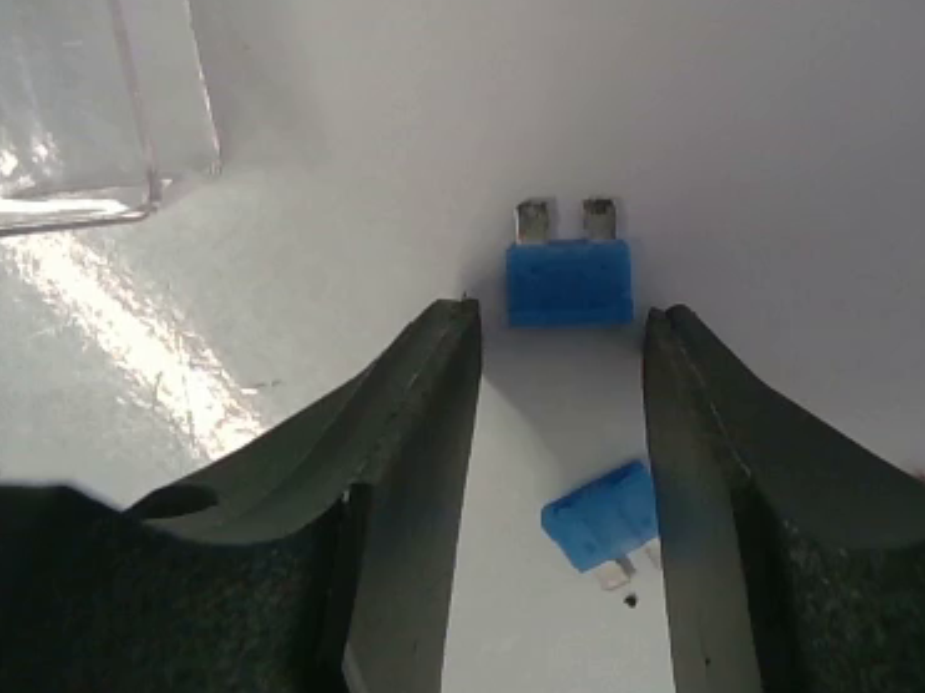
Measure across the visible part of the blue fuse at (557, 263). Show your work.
Physical size: about 1.9 cm
Opposite edges: (508, 265), (630, 261)
Size in pixels = sqrt((630 - 508)^2 + (265 - 261)^2) = 122 px
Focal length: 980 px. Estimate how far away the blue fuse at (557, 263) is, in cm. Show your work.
Depth = focal length * physical size / size in pixels = 980 * 1.9 / 122 = 15.3 cm
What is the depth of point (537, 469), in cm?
16.1
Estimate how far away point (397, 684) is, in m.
0.08
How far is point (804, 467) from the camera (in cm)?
8.3
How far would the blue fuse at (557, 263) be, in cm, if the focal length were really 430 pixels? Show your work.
Depth = focal length * physical size / size in pixels = 430 * 1.9 / 122 = 6.7 cm
